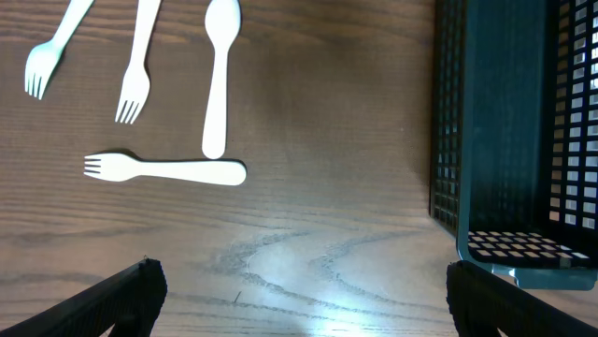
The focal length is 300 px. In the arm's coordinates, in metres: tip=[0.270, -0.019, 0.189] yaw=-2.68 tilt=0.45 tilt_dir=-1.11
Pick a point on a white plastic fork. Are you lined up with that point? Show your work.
White plastic fork: pixel (135, 80)
Going straight down, the gripper lands at: (299, 203)
Offset right in the picture ≈ -0.159 m
Offset up in the picture ≈ 0.117 m
Picture right, in the arm's axes = (cos(yaw), sin(yaw)) = (cos(-2.68), sin(-2.68)) = (-0.895, -0.445)
Picture up, in the arm's axes = (-sin(yaw), cos(yaw)) = (0.445, -0.895)
Move = offset right · picture right + offset up · picture up = -0.159 · (-0.895, -0.445) + 0.117 · (0.445, -0.895) = (0.194, -0.034) m
Target = tip + move = (0.270, -0.019) + (0.194, -0.034) = (0.464, -0.053) m
Length of the move = √(0.194² + (-0.034)²) = 0.197 m
Lined up (within 0.02 m)? 0.197 ≥ 0.02, so no
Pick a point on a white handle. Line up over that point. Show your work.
White handle: pixel (210, 172)
Going straight down, the gripper lands at: (299, 203)
Offset right in the picture ≈ -0.086 m
Offset up in the picture ≈ 0.028 m
Picture right, in the arm's axes = (cos(yaw), sin(yaw)) = (cos(-2.68), sin(-2.68)) = (-0.895, -0.445)
Picture up, in the arm's axes = (-sin(yaw), cos(yaw)) = (0.445, -0.895)
Move = offset right · picture right + offset up · picture up = -0.086 · (-0.895, -0.445) + 0.028 · (0.445, -0.895) = (0.089, 0.013) m
Target = tip + move = (0.270, -0.019) + (0.089, 0.013) = (0.359, -0.006) m
Length of the move = √(0.089² + 0.013²) = 0.090 m
Lined up already (within 0.02 m)? 0.090 ≥ 0.02, so no
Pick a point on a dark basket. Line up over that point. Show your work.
Dark basket: pixel (514, 183)
Going straight down, the gripper lands at: (299, 203)
Offset right in the picture ≈ 0.209 m
Offset up in the picture ≈ 0.020 m
Picture right, in the arm's axes = (cos(yaw), sin(yaw)) = (cos(-2.68), sin(-2.68)) = (-0.895, -0.445)
Picture up, in the arm's axes = (-sin(yaw), cos(yaw)) = (0.445, -0.895)
Move = offset right · picture right + offset up · picture up = 0.209 · (-0.895, -0.445) + 0.020 · (0.445, -0.895) = (-0.178, -0.111) m
Target = tip + move = (0.270, -0.019) + (-0.178, -0.111) = (0.092, -0.130) m
Length of the move = √((-0.178)² + (-0.111)²) = 0.210 m
Lined up already (within 0.02 m)? 0.210 ≥ 0.02, so no
